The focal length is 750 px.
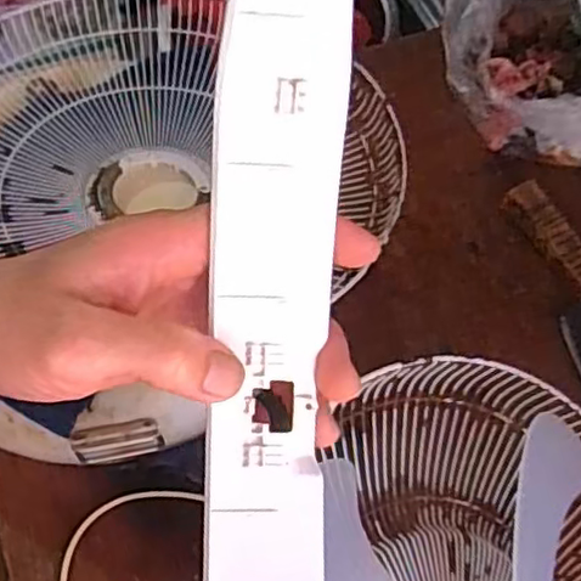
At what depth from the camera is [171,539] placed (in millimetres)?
631

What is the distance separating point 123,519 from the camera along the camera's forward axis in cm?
64.0

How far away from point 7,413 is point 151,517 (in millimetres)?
153

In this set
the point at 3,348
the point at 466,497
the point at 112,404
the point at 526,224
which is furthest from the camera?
the point at 526,224

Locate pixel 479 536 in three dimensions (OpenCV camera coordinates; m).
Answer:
(0.131, 0.171, 0.508)

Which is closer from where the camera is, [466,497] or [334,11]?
[334,11]

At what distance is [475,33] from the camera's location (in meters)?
0.871

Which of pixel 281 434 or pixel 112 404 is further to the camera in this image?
pixel 112 404

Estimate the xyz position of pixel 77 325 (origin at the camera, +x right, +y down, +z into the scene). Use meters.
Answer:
(-0.071, 0.012, 0.247)

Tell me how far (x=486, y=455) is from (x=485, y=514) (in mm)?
42

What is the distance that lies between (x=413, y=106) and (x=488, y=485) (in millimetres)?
501

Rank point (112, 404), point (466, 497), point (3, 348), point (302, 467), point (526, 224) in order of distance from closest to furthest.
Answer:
point (3, 348)
point (302, 467)
point (466, 497)
point (112, 404)
point (526, 224)

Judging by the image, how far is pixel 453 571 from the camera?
482mm

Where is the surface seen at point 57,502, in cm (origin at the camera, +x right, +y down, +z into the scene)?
(-20.8, 19.0, 64.6)

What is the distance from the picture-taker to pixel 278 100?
26.3 cm

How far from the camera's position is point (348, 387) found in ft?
0.955

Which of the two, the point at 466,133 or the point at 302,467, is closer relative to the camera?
the point at 302,467

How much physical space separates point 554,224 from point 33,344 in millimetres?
637

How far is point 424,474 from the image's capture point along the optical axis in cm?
50.0

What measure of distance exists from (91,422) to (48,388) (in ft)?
1.198

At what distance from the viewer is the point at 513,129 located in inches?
32.24

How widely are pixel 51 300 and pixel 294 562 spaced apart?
0.427 ft

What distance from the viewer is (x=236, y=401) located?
11.04 inches
